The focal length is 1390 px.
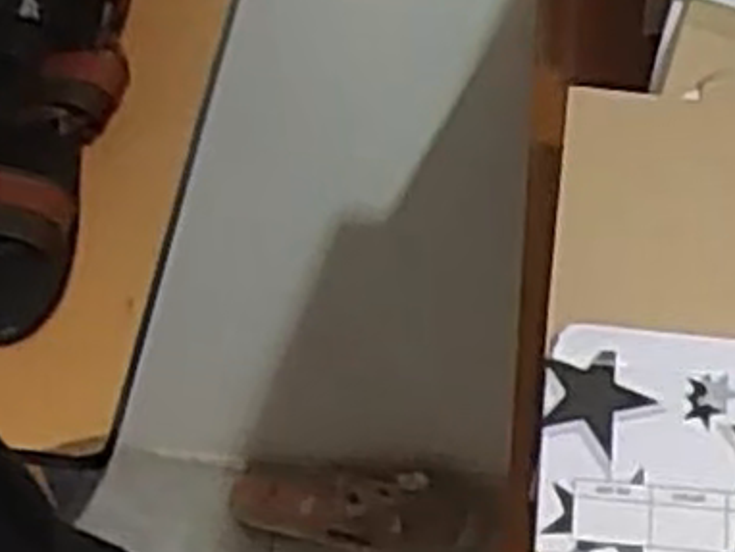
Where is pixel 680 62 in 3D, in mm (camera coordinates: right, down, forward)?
(164, -112, 729)

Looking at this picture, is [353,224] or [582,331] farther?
[353,224]

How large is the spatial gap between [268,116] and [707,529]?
62.1cm

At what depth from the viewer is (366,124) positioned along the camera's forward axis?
1.153 meters

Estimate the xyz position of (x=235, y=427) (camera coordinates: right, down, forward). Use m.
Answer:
(-0.143, 0.166, 1.514)

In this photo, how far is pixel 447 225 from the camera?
1.210 metres

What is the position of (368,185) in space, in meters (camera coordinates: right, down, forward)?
(0.001, -0.077, 1.206)

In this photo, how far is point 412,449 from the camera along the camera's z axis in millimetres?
1472

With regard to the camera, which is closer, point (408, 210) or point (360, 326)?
point (408, 210)

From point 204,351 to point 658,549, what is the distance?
0.821 m

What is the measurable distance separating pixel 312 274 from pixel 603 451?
0.659 m

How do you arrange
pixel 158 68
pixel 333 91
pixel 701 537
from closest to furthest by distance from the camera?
pixel 701 537, pixel 158 68, pixel 333 91

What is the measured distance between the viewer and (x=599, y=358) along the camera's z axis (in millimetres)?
694

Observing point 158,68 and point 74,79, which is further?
point 158,68

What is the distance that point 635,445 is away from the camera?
2.227ft

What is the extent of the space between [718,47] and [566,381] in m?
0.195

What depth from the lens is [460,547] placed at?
1415 millimetres

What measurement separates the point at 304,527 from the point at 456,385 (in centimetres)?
25.1

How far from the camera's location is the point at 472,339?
1.304 meters

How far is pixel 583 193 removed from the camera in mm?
718

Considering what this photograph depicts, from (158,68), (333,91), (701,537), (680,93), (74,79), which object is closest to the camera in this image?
(701,537)

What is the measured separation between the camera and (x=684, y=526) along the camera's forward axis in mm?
663

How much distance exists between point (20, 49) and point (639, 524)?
1.400 ft
